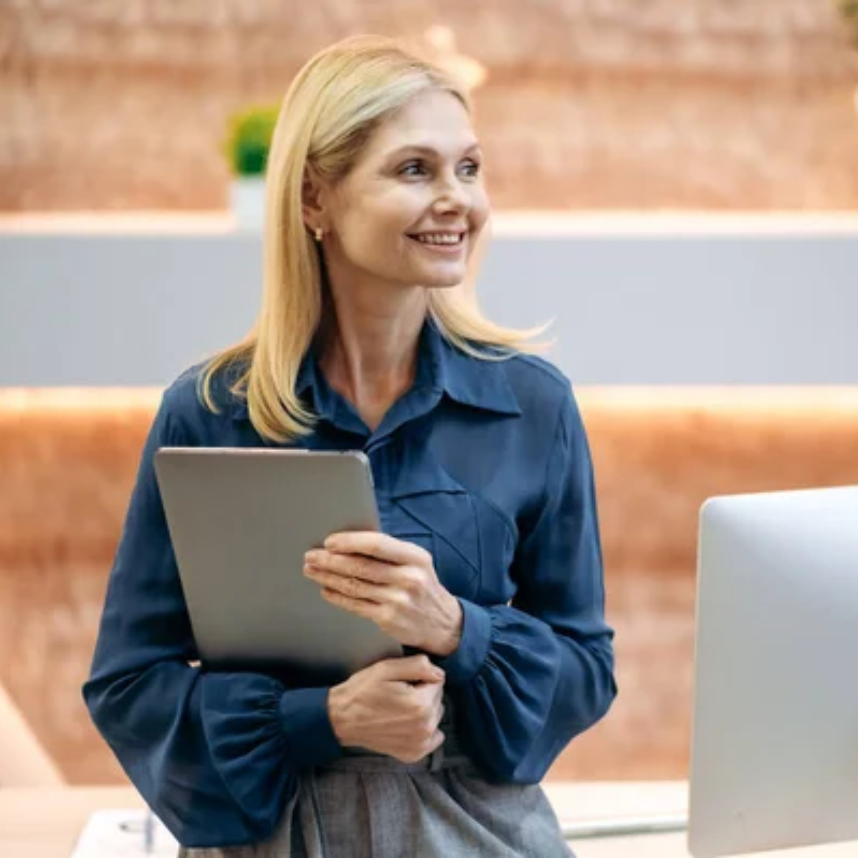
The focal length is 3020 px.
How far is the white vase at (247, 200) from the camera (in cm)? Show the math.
Edge pixels: (247, 176), (245, 230)
Actual size ≈ 8.7 cm
Size in pixels = √((247 − 245)² + (230 − 176)²) = 54 px
Distance = focal length × actual size / size in pixels = 3020 × 8.7 / 54 = 486.6 cm
